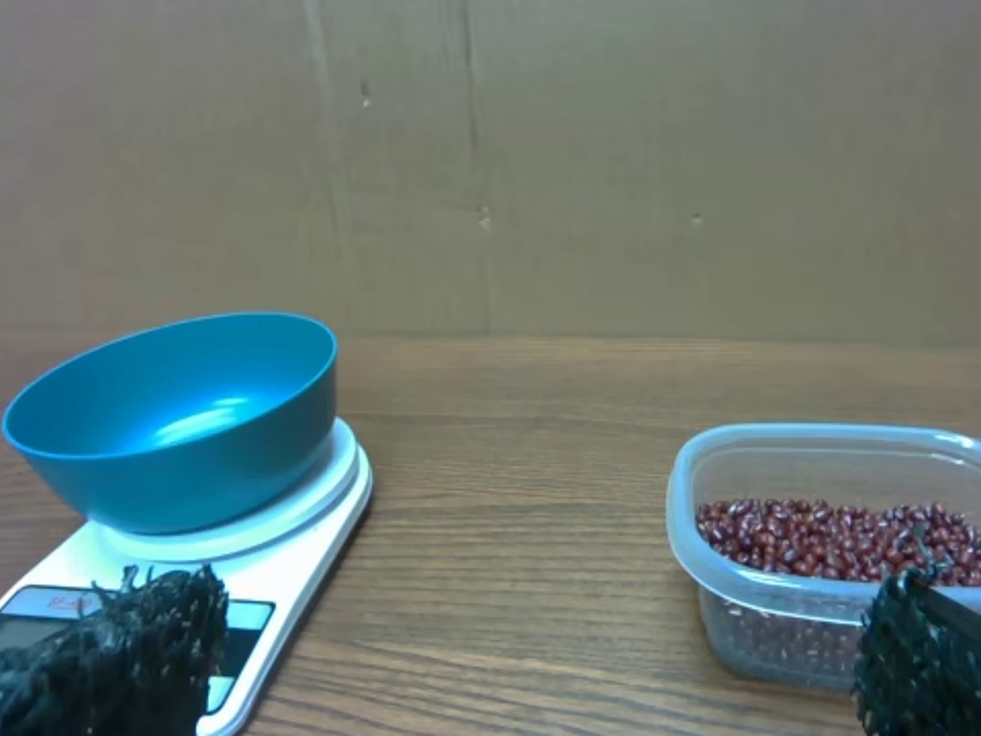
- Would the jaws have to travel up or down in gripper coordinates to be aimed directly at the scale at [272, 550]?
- Shift down.
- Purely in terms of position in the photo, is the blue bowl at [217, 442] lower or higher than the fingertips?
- The blue bowl at [217, 442] is higher in the photo.
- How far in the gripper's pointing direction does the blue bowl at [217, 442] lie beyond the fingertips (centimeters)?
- Around 19.2 centimeters forward.
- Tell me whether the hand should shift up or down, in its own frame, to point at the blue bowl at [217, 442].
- The gripper should go down.
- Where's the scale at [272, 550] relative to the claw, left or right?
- Left!
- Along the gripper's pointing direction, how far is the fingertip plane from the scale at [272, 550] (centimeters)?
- Something like 20.1 centimeters.
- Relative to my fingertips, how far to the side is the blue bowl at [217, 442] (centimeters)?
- I'd say 15.6 centimeters left.
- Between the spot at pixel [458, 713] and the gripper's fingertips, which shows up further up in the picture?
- The gripper's fingertips are further up in the picture.
